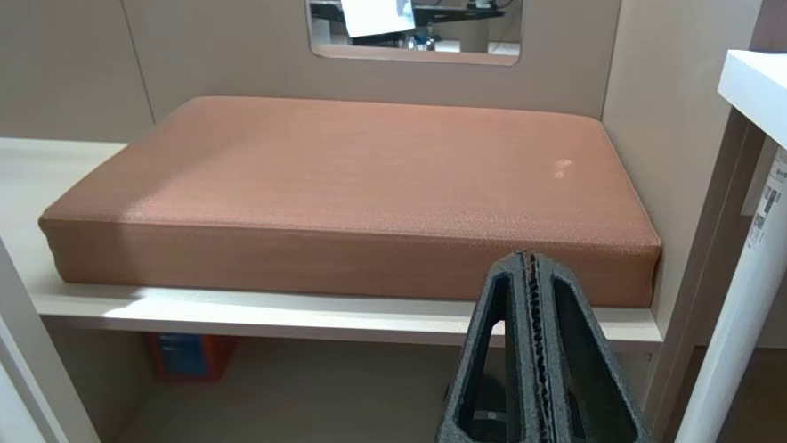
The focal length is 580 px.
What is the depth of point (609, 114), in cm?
90.1
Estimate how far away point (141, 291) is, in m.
0.63
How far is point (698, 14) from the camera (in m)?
0.54
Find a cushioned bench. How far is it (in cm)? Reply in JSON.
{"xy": [362, 189], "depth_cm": 66.6}
